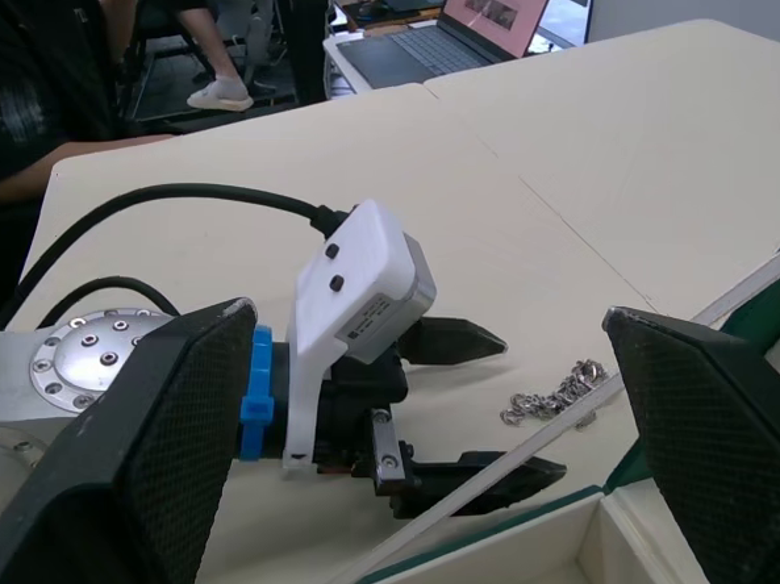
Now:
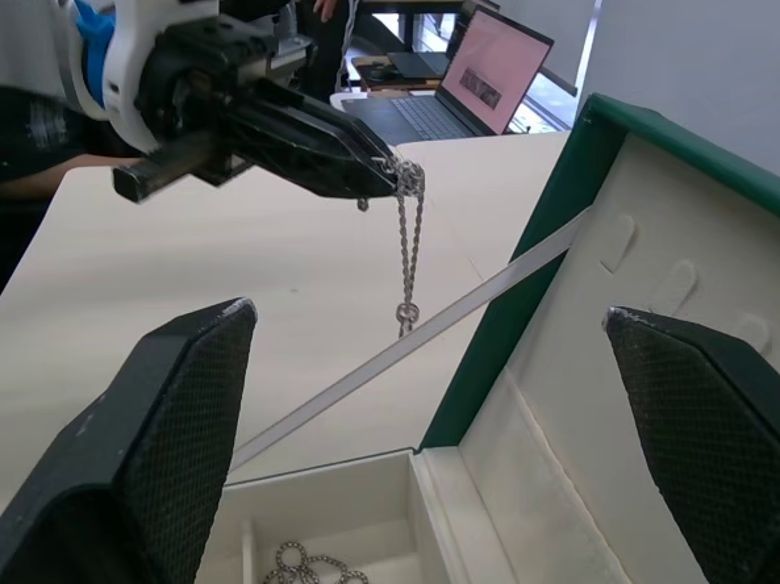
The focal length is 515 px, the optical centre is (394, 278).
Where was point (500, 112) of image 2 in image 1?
[518, 33]
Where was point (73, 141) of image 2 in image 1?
[52, 129]
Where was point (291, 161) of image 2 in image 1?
moved
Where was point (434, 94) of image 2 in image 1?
[436, 23]
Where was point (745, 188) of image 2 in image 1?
out of view
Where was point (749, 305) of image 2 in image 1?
out of view
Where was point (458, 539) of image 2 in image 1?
out of view
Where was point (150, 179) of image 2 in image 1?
moved
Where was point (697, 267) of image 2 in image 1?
out of view
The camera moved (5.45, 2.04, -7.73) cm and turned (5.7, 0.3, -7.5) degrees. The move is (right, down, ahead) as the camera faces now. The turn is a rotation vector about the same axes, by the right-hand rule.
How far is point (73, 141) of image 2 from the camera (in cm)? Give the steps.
In image 1: (52, 129)
Lens distortion: small
Corrected for the turn = (52, 129) rotated by (-5.7, -0.3, 7.5) degrees = (76, 141)
Disparity in x = 76 - 73 = 3 px, too small to triangulate
Depth by eye: about 82.4 cm
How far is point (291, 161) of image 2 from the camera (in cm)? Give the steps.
In image 1: it moved, so can't triangulate
Depth by eye: about 19.9 cm
